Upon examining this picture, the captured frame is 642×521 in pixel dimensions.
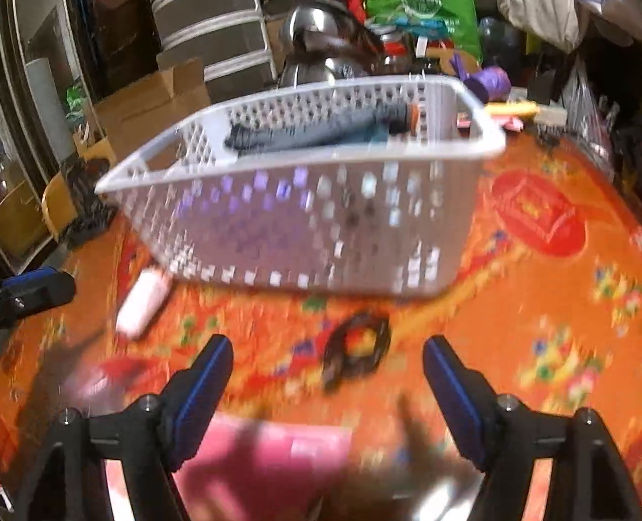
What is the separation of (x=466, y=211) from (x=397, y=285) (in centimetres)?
7.3

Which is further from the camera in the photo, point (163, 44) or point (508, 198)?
point (163, 44)

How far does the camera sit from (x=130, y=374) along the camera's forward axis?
0.21 meters

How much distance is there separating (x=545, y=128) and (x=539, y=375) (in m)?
0.47

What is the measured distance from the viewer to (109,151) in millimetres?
606

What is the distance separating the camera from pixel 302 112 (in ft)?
1.06

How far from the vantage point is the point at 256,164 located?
15.0 centimetres

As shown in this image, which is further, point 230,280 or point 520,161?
point 520,161

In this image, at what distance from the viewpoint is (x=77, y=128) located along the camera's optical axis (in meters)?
1.36

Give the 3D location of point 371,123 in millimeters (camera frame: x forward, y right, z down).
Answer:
(240, 43, -116)

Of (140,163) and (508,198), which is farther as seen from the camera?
(508,198)

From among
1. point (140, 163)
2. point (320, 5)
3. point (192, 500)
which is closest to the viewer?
point (192, 500)

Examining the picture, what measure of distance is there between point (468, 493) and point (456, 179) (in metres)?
0.17

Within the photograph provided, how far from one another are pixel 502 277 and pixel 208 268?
242 mm

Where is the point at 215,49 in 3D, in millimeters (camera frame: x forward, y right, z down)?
(486, -214, -420)

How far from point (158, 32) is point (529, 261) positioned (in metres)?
0.78

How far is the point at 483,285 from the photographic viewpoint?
0.22m

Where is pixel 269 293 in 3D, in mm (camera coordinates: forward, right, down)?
(254, -43, 28)

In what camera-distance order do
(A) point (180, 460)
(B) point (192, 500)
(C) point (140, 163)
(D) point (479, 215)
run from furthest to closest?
(D) point (479, 215) > (C) point (140, 163) > (B) point (192, 500) > (A) point (180, 460)

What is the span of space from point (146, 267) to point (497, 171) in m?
0.45

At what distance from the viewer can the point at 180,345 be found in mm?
229

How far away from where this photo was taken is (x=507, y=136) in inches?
16.17

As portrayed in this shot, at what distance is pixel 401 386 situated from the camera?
0.17 m
